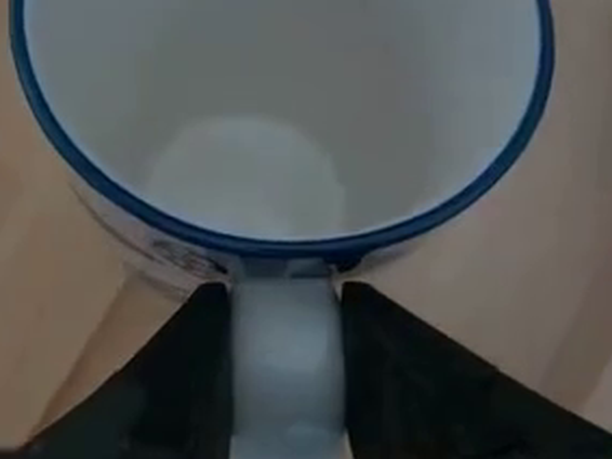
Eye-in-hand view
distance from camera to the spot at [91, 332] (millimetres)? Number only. 222
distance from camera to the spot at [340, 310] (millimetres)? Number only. 100
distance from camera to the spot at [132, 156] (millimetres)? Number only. 140
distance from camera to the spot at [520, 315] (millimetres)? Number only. 225
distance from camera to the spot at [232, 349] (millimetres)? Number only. 100
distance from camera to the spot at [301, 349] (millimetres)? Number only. 99
